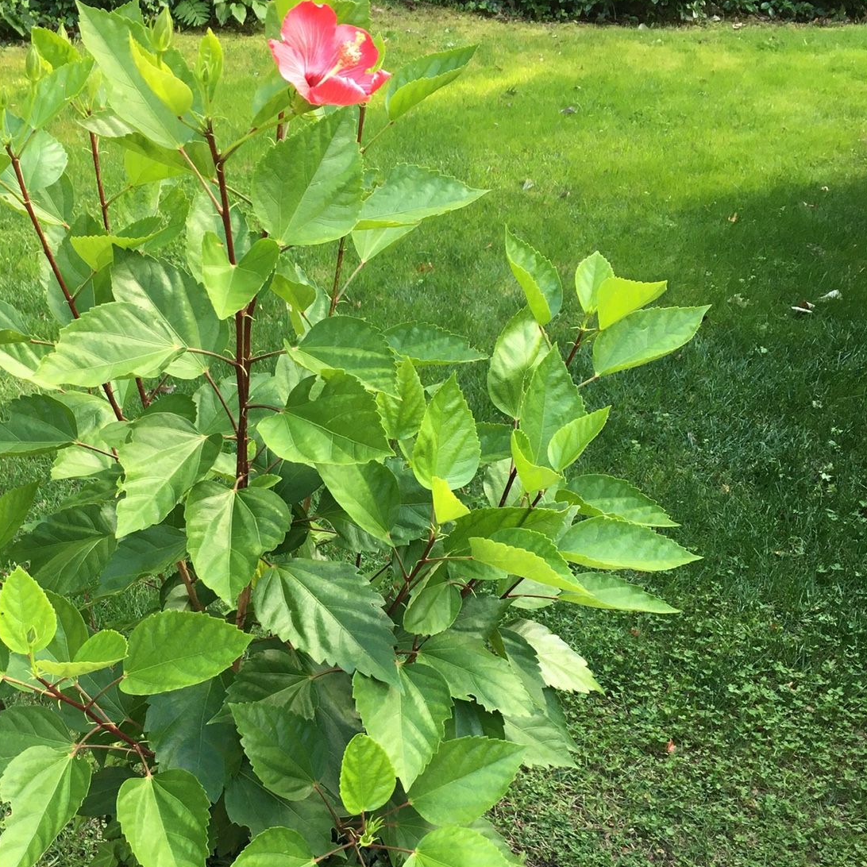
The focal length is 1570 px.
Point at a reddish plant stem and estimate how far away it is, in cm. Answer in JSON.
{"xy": [239, 325], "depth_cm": 141.5}
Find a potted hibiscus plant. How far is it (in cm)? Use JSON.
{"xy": [275, 519], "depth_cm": 141.4}
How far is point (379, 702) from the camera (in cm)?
145.9
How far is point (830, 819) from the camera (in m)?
2.331
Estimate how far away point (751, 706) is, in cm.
253.8
